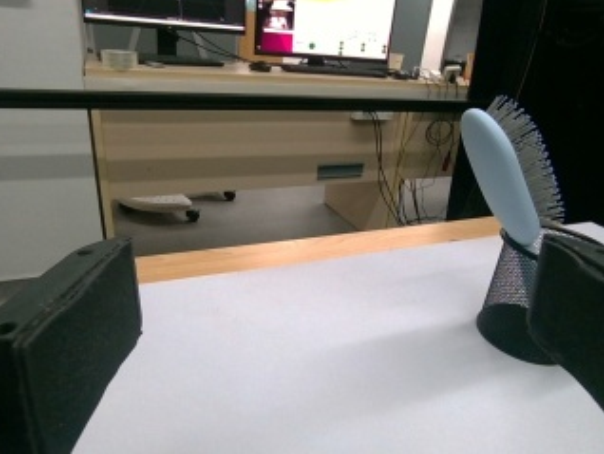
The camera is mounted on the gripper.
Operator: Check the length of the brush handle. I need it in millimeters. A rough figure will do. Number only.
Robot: 118
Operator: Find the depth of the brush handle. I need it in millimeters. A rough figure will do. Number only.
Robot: 287
